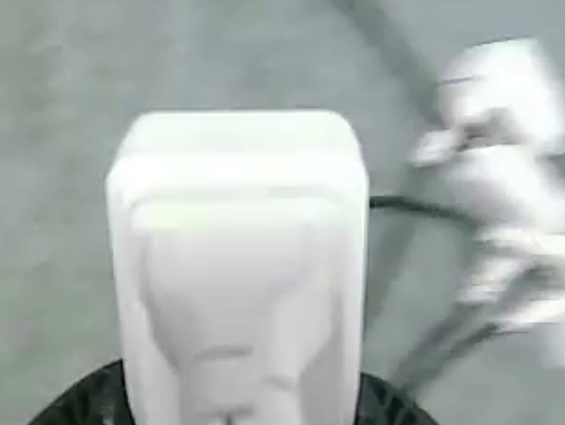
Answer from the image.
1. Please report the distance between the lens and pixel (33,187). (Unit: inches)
10.6in
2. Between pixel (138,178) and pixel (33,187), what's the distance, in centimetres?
18.0cm
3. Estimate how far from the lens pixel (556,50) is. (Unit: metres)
0.405m
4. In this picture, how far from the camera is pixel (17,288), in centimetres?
26.7cm
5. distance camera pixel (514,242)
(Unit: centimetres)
35.7cm
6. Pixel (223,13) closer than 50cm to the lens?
yep
